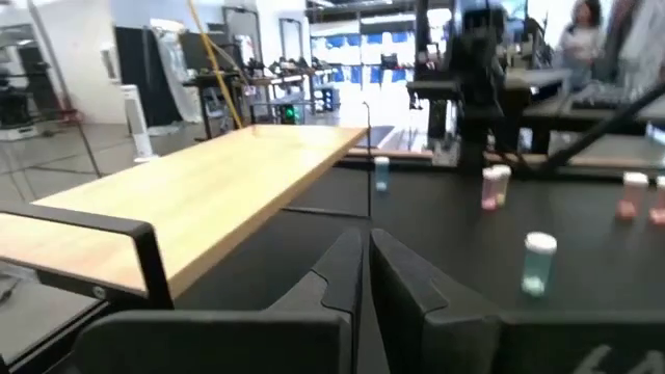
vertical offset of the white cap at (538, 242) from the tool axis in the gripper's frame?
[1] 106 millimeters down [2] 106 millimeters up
1
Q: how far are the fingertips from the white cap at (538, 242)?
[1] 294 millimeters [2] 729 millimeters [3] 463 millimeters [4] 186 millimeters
1
